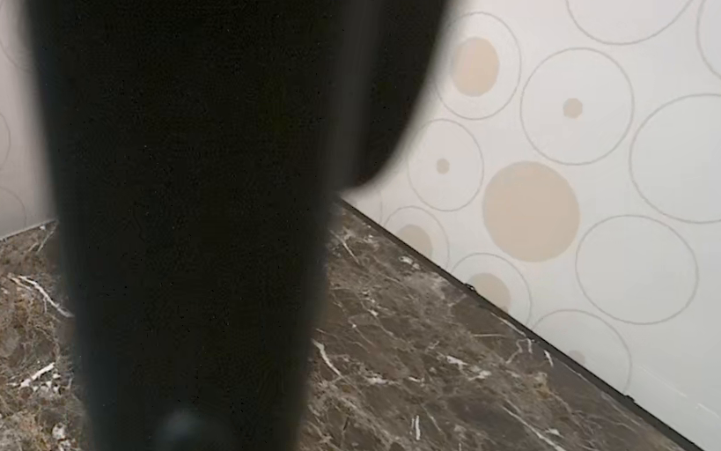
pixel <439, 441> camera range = 56.2 centimeters
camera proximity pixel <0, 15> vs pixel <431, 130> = Pixel <0, 15>
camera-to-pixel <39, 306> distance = 58.1 centimeters
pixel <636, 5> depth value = 60.1 centimeters
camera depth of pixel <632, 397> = 69.0 centimeters
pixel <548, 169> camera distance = 69.5 centimeters
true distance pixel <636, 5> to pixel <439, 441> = 38.9 centimeters
